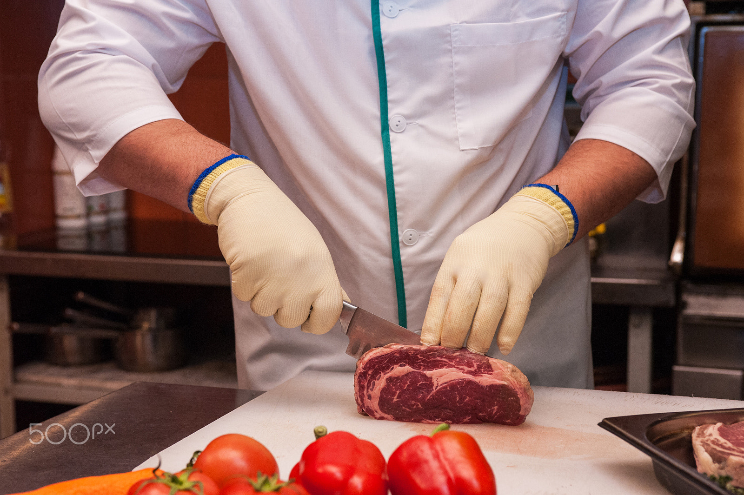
Quick one: depth of the raw steak at <441, 386>?
(a) 514.5 cm
(b) 241.8 cm
(c) 113.6 cm
(c)
Please report the distance between the lens and the red tomato at <261, 487>.
(a) 134.4 cm
(b) 47.6 cm
(c) 79.9 cm
(c)
What's the physical length of the raw steak at <441, 386>?
(a) 30.6 cm
(b) 19.5 cm
(b)
how long is the red tomato at <261, 487> actually, not in the image
(a) 4.5 cm
(b) 3.1 cm
(c) 6.5 cm
(d) 9.4 cm
(c)
